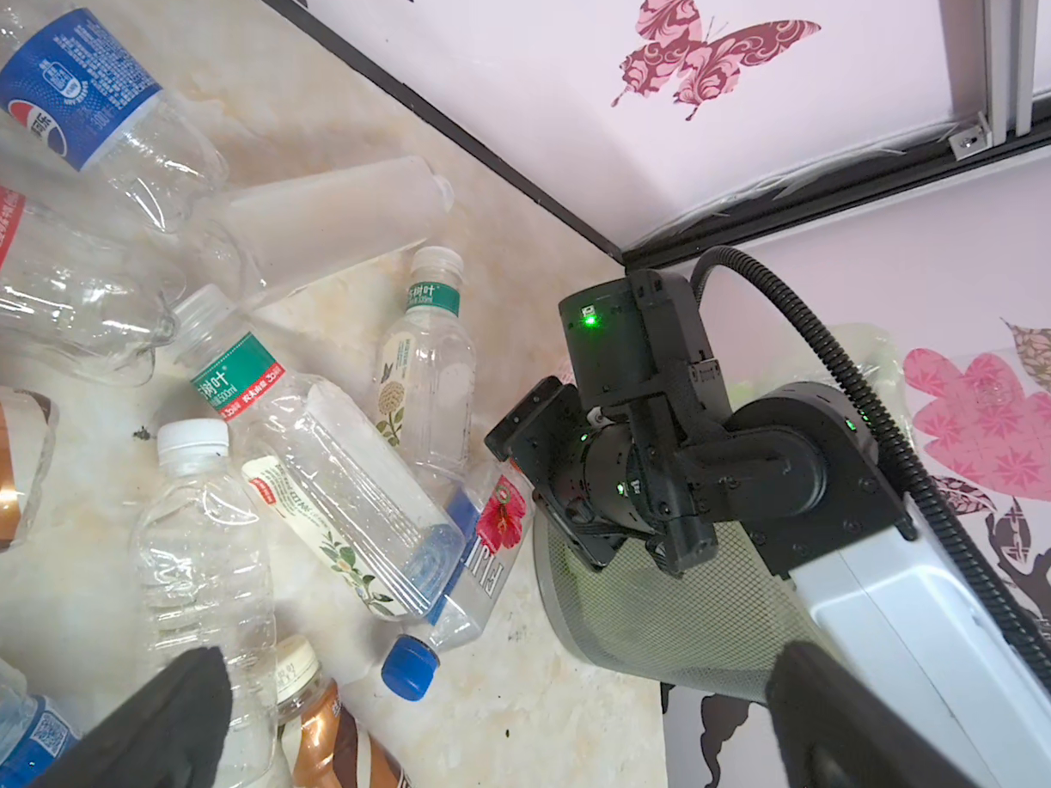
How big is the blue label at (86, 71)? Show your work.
True size ≈ 5.4 cm
Opposite edges: (31, 131), (117, 40)
Size in the image = √((117 − 31)² + (131 − 40)²) = 125 px
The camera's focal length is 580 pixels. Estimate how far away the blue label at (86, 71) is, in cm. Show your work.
Depth = focal length × true size / size in the image = 580 × 5.4 / 125 = 25.1 cm
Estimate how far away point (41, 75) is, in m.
0.244
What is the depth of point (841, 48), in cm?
54.0
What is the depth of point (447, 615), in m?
0.367
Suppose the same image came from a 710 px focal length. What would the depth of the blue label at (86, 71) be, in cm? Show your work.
Depth = focal length × true size / size in the image = 710 × 5.4 / 125 = 30.7 cm
